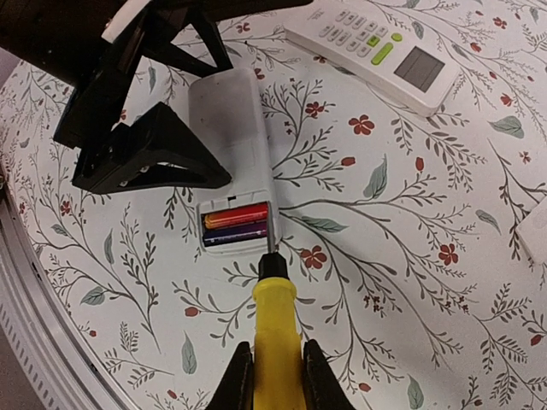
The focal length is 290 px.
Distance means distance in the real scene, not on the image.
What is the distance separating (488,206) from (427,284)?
6.9cm

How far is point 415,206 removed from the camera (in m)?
0.173

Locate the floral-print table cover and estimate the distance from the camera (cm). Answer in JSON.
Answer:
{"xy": [409, 282], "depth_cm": 16.3}

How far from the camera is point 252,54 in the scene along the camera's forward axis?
22.4cm

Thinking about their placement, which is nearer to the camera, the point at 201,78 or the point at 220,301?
the point at 220,301

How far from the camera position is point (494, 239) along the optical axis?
0.156m

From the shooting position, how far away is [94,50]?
0.102m

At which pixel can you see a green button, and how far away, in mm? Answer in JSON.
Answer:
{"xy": [381, 54], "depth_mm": 182}

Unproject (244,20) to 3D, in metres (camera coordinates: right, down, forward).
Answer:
(-0.029, -0.172, 0.236)

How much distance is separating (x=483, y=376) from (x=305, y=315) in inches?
5.27

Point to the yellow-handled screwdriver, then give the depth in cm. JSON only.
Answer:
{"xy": [275, 320], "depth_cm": 9.8}

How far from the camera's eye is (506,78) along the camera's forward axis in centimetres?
17.5

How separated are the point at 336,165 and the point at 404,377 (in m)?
0.147

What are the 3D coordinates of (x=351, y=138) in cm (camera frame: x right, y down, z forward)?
(5.2, -4.4, 19.1)

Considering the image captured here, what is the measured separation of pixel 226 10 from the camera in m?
0.101

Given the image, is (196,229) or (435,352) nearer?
(435,352)

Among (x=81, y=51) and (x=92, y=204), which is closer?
(x=81, y=51)

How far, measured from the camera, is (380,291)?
0.166 m

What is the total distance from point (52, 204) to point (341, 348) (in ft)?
0.953

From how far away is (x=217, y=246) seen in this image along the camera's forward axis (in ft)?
0.589
